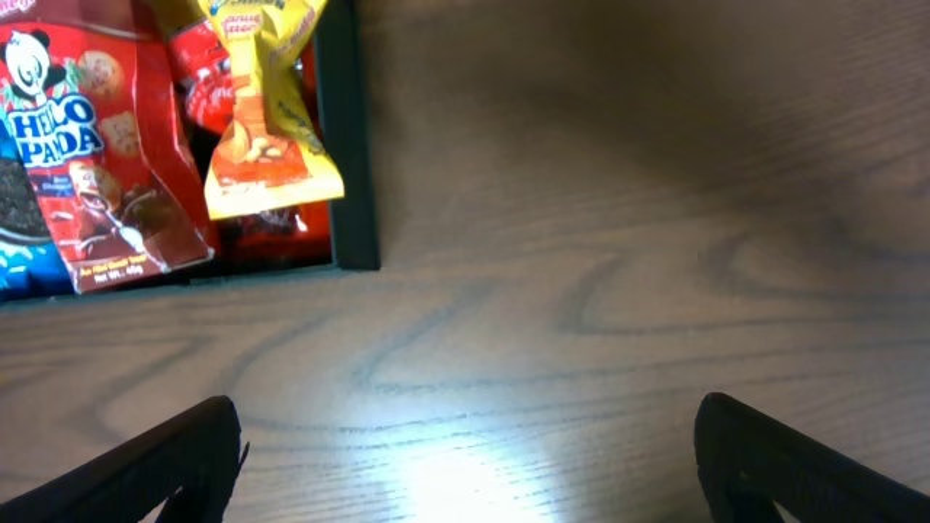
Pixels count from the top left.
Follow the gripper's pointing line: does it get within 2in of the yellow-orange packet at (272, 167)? No.
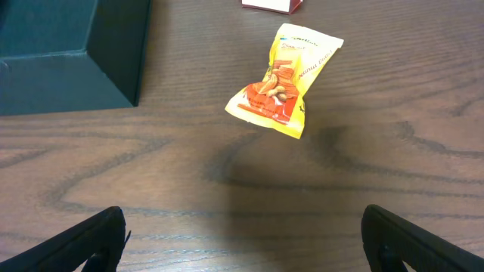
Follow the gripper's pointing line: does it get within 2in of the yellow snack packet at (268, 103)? Yes.
